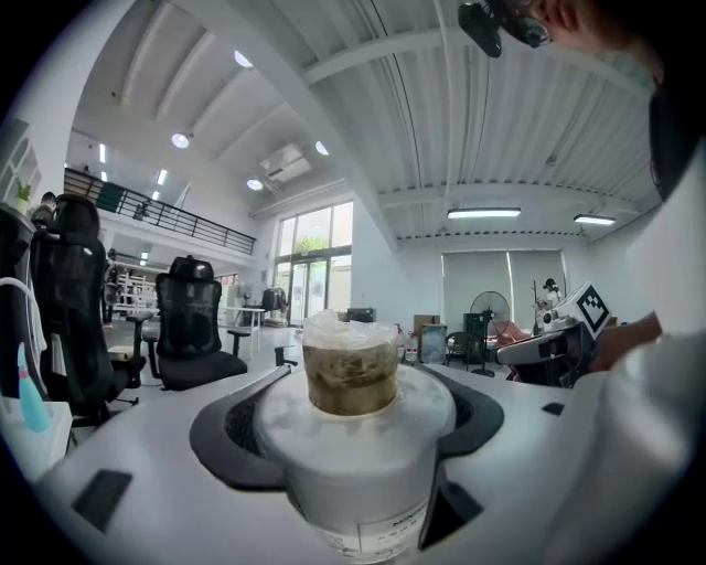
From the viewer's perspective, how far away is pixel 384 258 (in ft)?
14.005

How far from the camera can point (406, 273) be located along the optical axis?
158.07 inches

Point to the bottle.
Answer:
(351, 414)

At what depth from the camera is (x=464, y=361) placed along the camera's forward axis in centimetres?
278.3

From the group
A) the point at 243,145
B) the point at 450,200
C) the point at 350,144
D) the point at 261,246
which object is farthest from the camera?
the point at 261,246

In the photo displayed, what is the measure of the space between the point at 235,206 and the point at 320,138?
249.76 inches

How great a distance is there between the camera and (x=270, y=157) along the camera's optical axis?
422.3cm

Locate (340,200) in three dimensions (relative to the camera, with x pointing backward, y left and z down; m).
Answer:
(-5.335, 0.362, -2.854)

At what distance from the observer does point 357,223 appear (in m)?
4.713

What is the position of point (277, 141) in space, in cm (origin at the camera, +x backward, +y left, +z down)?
(-398.9, 227.7, -441.0)

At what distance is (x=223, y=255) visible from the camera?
5.210 meters

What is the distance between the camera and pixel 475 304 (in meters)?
2.185

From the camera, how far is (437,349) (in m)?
3.025

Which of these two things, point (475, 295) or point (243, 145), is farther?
point (243, 145)

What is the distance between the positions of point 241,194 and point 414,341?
26.028 feet

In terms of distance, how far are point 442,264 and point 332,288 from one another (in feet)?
10.451

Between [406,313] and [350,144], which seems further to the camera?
[406,313]

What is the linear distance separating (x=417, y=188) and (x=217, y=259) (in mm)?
6639
